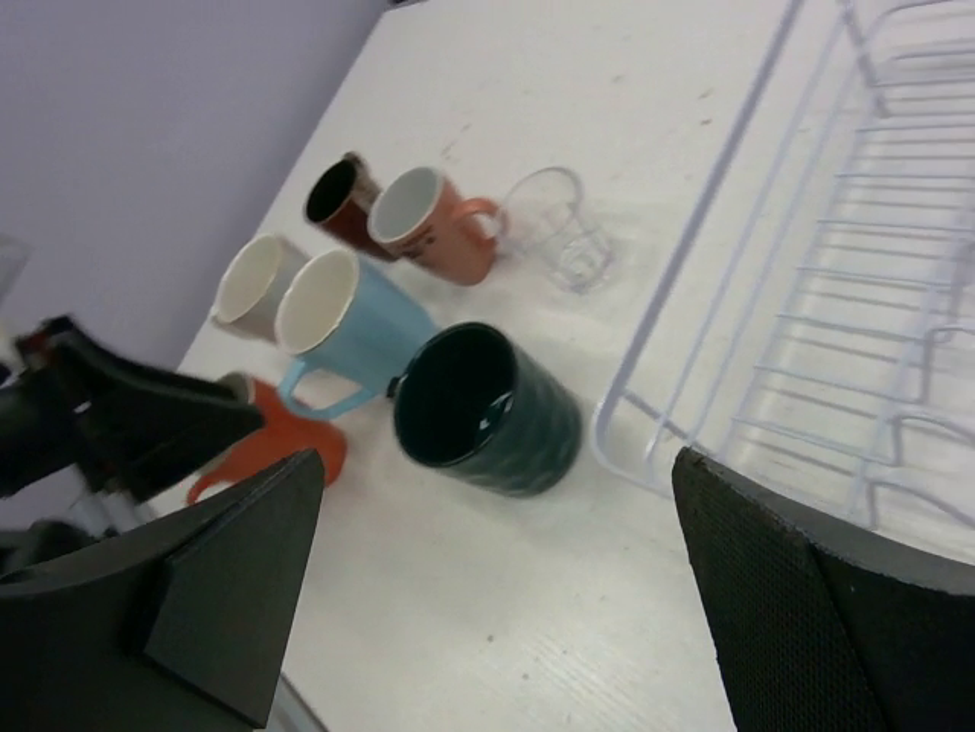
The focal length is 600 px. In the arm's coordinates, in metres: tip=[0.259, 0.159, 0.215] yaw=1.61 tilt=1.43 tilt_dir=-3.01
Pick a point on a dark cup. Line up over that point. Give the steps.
Dark cup: at (482, 415)
Going straight down, the gripper lands at: (732, 579)
Offset right in the picture: about -0.140 m
Offset up in the picture: about 0.122 m
Picture right, in the arm's axes = (cos(yaw), sin(yaw)) = (cos(1.61), sin(1.61)) = (-0.039, 0.999)
Picture up, in the arm's axes = (-sin(yaw), cos(yaw)) = (-0.999, -0.039)
Move = offset right * picture right + offset up * picture up = -0.140 * (-0.039, 0.999) + 0.122 * (-0.999, -0.039) = (-0.116, -0.145) m
New position = tip + move = (0.259, 0.159) + (-0.116, -0.145) = (0.143, 0.014) m
Distance to move = sqrt((-0.116)^2 + (-0.145)^2) = 0.186 m
Lined up already (within 0.02 m)? 0.186 >= 0.02, so no
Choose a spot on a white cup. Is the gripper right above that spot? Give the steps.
White cup: at (259, 275)
Going straight down, the gripper lands at: (732, 579)
Offset right in the picture: about -0.303 m
Offset up in the picture: about 0.258 m
Picture right, in the arm's axes = (cos(yaw), sin(yaw)) = (cos(1.61), sin(1.61)) = (-0.039, 0.999)
Picture up, in the arm's axes = (-sin(yaw), cos(yaw)) = (-0.999, -0.039)
Move = offset right * picture right + offset up * picture up = -0.303 * (-0.039, 0.999) + 0.258 * (-0.999, -0.039) = (-0.246, -0.313) m
New position = tip + move = (0.259, 0.159) + (-0.246, -0.313) = (0.013, -0.154) m
Distance to move = sqrt((-0.246)^2 + (-0.313)^2) = 0.398 m
Lined up (within 0.02 m)? 0.398 >= 0.02, so no
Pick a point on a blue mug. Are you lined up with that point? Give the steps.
Blue mug: at (346, 321)
Going straight down, the gripper lands at: (732, 579)
Offset right in the picture: about -0.181 m
Offset up in the picture: about 0.163 m
Picture right, in the arm's axes = (cos(yaw), sin(yaw)) = (cos(1.61), sin(1.61)) = (-0.039, 0.999)
Picture up, in the arm's axes = (-sin(yaw), cos(yaw)) = (-0.999, -0.039)
Move = offset right * picture right + offset up * picture up = -0.181 * (-0.039, 0.999) + 0.163 * (-0.999, -0.039) = (-0.156, -0.187) m
New position = tip + move = (0.259, 0.159) + (-0.156, -0.187) = (0.103, -0.028) m
Distance to move = sqrt((-0.156)^2 + (-0.187)^2) = 0.244 m
Lined up (within 0.02 m)? 0.244 >= 0.02, so no
